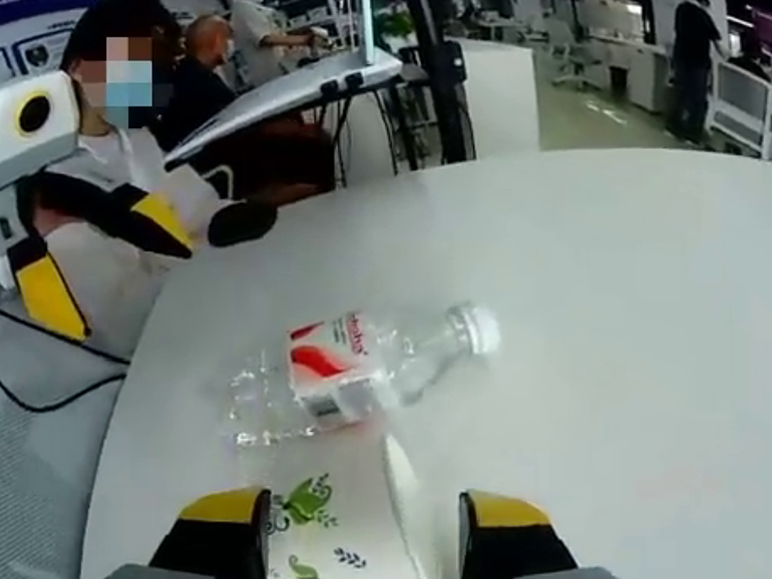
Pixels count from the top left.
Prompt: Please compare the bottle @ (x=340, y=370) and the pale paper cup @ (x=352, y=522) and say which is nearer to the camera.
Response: It's the pale paper cup.

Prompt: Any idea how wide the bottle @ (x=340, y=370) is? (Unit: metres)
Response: Looks like 0.055 metres.

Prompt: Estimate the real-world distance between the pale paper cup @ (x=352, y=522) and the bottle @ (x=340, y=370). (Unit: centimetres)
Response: I get 7.8 centimetres.

